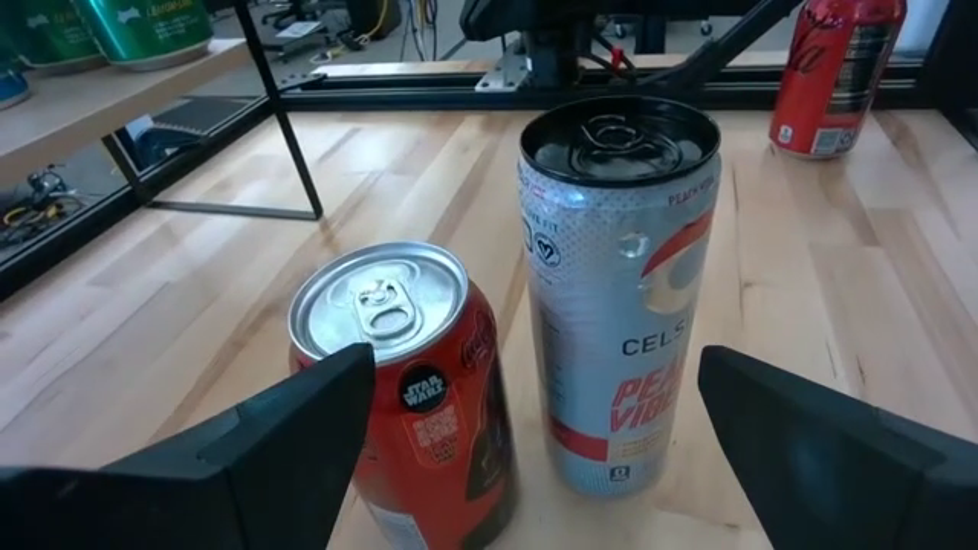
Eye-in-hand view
> If I flick the green can at (150, 32) sideways toward whichever left-or-right border of the image is closest, does it go left or right?
left
> Coming at the red can at (847, 29) from the same side as the green can at (150, 32): is that the right or left in the camera image?
left
